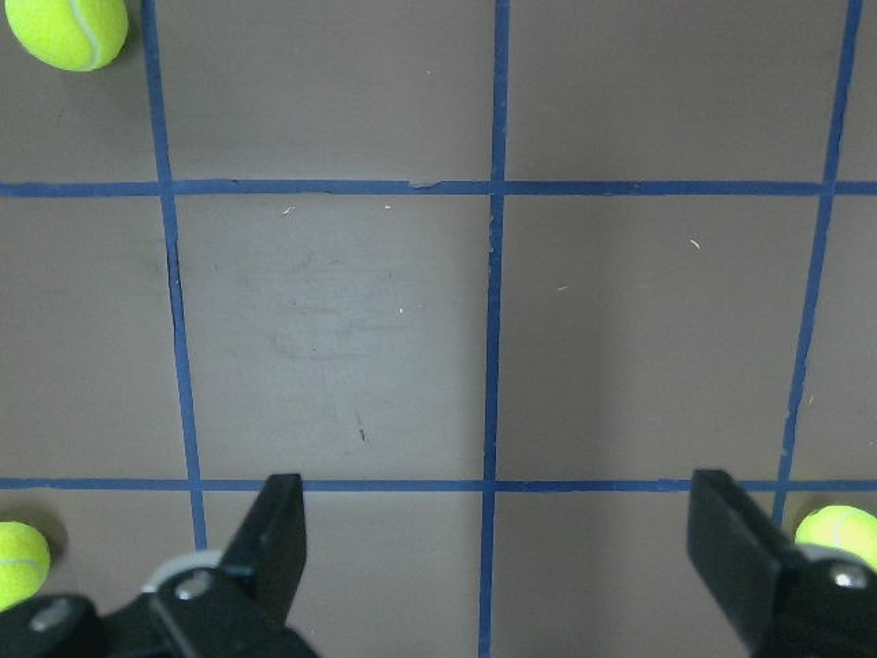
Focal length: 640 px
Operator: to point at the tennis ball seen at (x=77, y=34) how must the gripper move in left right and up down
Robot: Adjust 24.4 centimetres to the left and 16.4 centimetres up.
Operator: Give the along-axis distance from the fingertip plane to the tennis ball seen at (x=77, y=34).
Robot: Around 26.2 centimetres to go.
